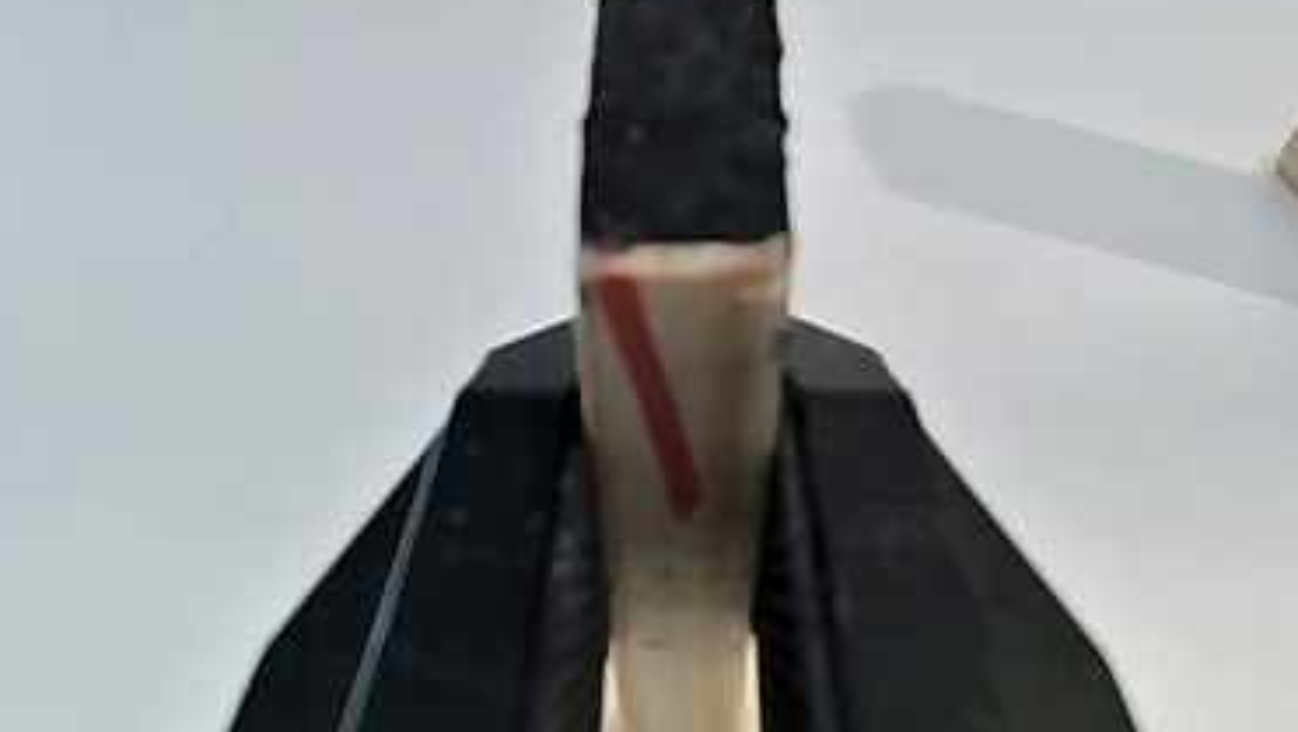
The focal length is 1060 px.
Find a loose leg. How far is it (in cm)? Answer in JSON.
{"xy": [687, 397], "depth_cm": 6.9}
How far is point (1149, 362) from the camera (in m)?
0.22
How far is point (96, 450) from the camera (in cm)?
22.1
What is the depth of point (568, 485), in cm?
7.2
